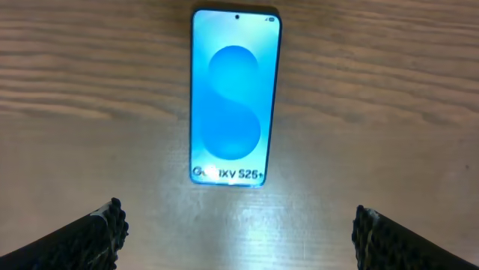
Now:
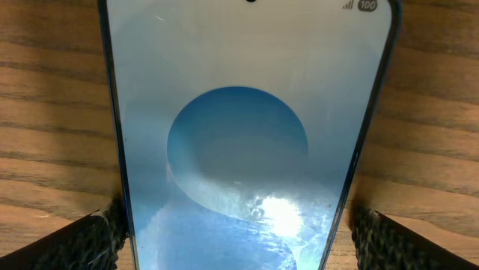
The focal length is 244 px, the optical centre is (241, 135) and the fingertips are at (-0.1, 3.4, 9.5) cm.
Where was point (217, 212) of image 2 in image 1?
[226, 97]
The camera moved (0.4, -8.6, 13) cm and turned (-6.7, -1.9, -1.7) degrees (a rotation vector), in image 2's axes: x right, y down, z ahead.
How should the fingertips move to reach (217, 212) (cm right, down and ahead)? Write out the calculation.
Same point in image 1: (226, 97)
Lens distortion: small
With the camera's turn undone = (226, 97) rotated by (6.7, 1.9, 1.7) degrees = (235, 67)
Shift in y = 67 - 212 = -145 px
Pixels from centre = 67 - 135 = -68 px
Depth = (focal length * move down - pixels from centre * move ahead) / shift = (244 * (-8.6) - (-68) * 13) / (-145) = (-2098.4 - (-884)) / (-145) = -1214.4 / (-145) = 8.4 cm
Right of the camera = (x - centre x) * depth / focal length = (217 - 241) * 8.4 / 244 = -0.8 cm
Down from the camera = (y - centre y) * depth / focal length = (212 - 135) * 8.4 / 244 = 2.7 cm
From the fingertips = (right, down, depth) - fingertips = (-0.8, 2.7, 8.4) - (-0.1, 3.4, 9.5) = (-0.7, -0.7, -1.1) cm
Between the fingers? maybe
